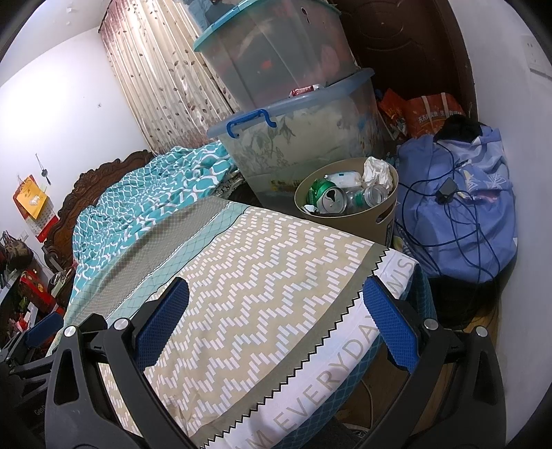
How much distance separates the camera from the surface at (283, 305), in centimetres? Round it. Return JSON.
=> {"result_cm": 23}
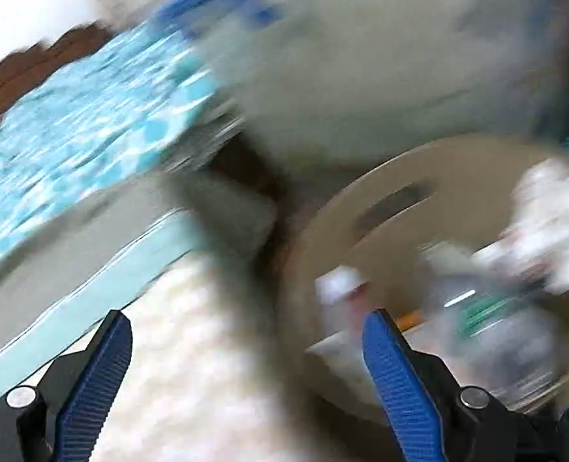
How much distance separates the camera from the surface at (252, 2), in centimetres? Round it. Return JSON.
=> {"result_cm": 27}
